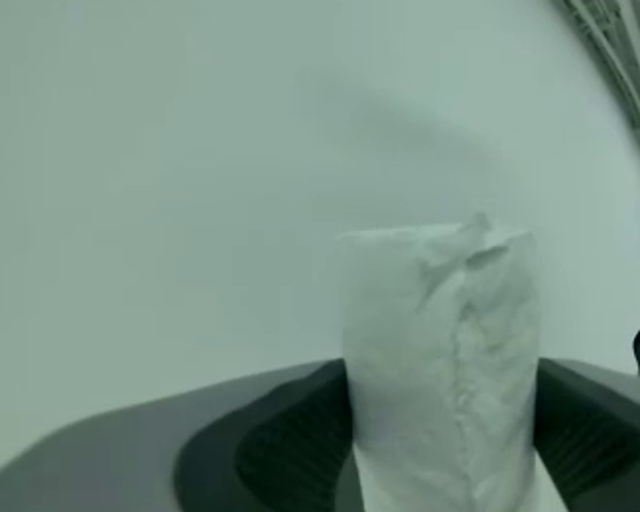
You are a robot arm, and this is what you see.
Q: If I'm looking through this camera, how far away is the roll at pixel [444, 381]? [m] No need to be exact.
A: 0.07 m, roughly.
Q: which one closer to camera, pixel [351, 152] or pixel [188, 215]?
A: Pixel [188, 215].
Q: How far is pixel [597, 176] from where the picture was taken? [m] No need to be exact.
A: 0.68 m.
Q: what depth is pixel [477, 426] at
[m] No need to be exact.
A: Somewhere near 0.07 m.
Q: Guess how far pixel [302, 209] is from the lens. [m] No need to be exact.
A: Depth: 0.24 m.
